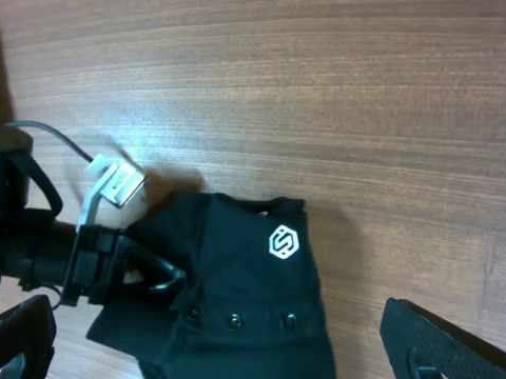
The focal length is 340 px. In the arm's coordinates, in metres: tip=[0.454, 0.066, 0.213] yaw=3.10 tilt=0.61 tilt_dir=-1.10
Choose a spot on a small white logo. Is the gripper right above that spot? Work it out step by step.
Small white logo: at (284, 240)
Spot straight below the gripper: (301, 256)
Offset right in the image ~ -0.012 m
Offset up in the image ~ 0.011 m
Image right, in the arm's axes = (cos(yaw), sin(yaw)) = (cos(3.10), sin(3.10)) = (-0.999, 0.042)
Image up, in the arm's axes = (-sin(yaw), cos(yaw)) = (-0.042, -0.999)
Move = offset right * image right + offset up * image up = -0.012 * (-0.999, 0.042) + 0.011 * (-0.042, -0.999) = (0.012, -0.011) m
Goal = tip + move = (0.454, 0.066) + (0.012, -0.011) = (0.466, 0.055) m
Distance to move = sqrt(0.012**2 + (-0.011)**2) = 0.016 m
Lined up (within 0.02 m)? 0.016 < 0.02, so yes
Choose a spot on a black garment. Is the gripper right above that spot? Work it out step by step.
Black garment: at (236, 327)
Spot straight below the gripper: (301, 256)
Offset right in the image ~ -0.047 m
Offset up in the image ~ -0.053 m
Image right, in the arm's axes = (cos(yaw), sin(yaw)) = (cos(3.10), sin(3.10)) = (-0.999, 0.042)
Image up, in the arm's axes = (-sin(yaw), cos(yaw)) = (-0.042, -0.999)
Move = offset right * image right + offset up * image up = -0.047 * (-0.999, 0.042) + (-0.053) * (-0.042, -0.999) = (0.049, 0.051) m
Goal = tip + move = (0.454, 0.066) + (0.049, 0.051) = (0.503, 0.117) m
Distance to move = sqrt(0.049**2 + 0.051**2) = 0.071 m
Lined up (within 0.02 m)? 0.071 >= 0.02, so no
